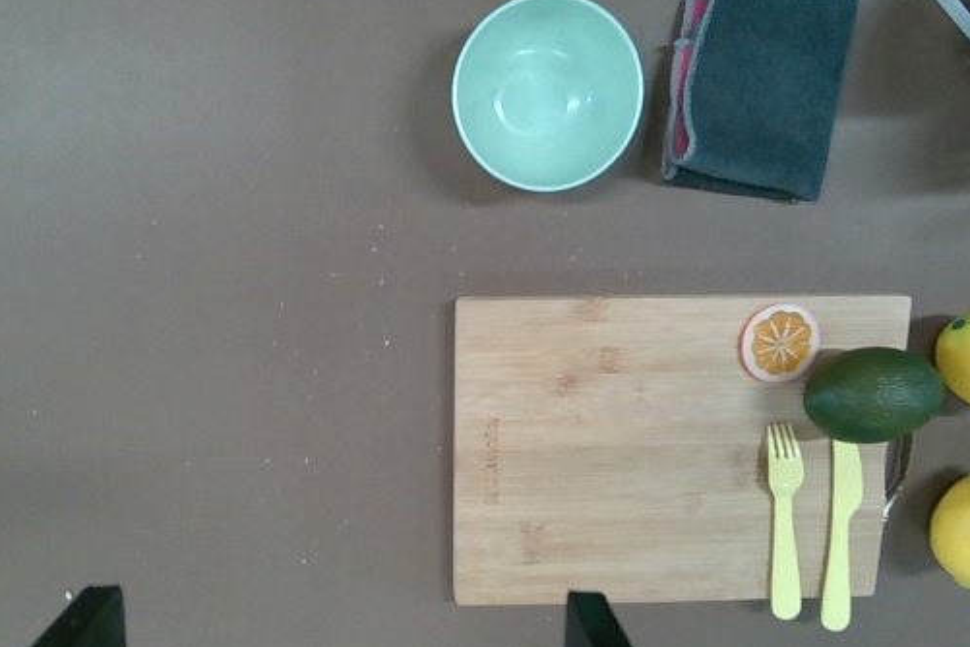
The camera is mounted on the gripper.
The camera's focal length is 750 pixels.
Input: Determine whether the cutting board seen at column 610, row 415 is positioned to the right of the gripper in the frame. Answer yes or no.
Output: Yes.
